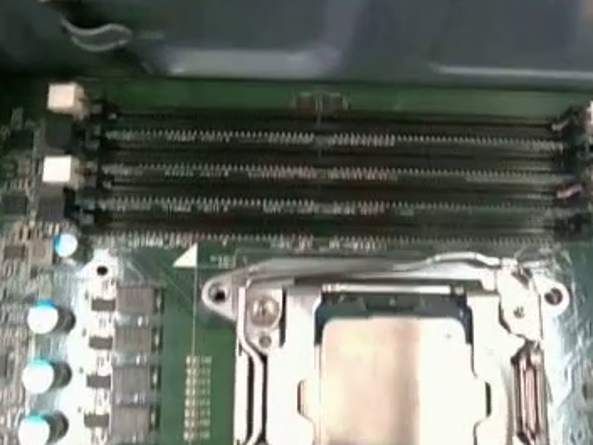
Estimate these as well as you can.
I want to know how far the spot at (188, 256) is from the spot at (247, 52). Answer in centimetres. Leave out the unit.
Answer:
6.0
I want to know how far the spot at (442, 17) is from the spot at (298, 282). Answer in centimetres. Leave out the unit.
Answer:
7.8
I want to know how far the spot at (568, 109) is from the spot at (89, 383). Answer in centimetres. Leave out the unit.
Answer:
15.3
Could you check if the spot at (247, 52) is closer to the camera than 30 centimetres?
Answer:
yes
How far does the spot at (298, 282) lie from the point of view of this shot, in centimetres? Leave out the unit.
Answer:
18.2
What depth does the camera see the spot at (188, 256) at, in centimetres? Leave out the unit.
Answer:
18.5
